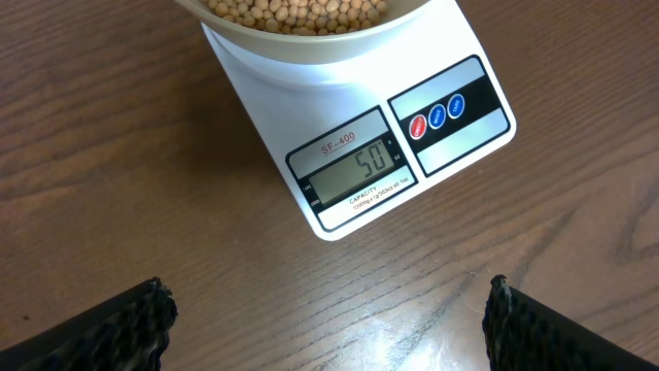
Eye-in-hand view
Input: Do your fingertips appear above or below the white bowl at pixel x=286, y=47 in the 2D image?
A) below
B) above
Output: A
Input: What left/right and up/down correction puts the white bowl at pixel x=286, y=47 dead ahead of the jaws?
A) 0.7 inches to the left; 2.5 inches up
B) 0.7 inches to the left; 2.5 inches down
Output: A
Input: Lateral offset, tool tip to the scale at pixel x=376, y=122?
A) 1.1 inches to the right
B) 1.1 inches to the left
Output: A
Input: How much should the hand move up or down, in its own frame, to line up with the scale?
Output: 0.6 inches up
